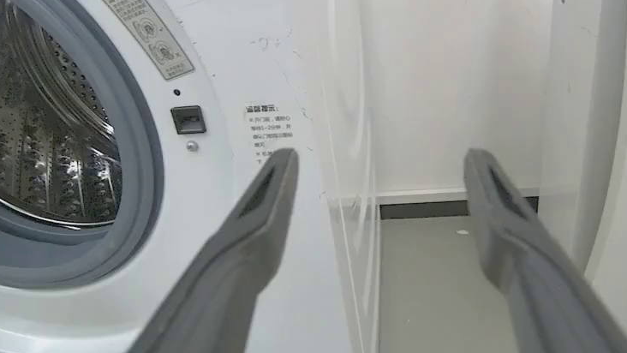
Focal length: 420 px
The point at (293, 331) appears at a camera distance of 41.2 centimetres.
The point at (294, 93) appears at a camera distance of 28.8 centimetres.
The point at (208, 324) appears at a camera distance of 7.3 centimetres.
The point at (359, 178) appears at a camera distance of 55.3 centimetres.
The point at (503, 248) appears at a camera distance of 8.2 centimetres.
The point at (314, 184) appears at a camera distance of 32.4 centimetres.
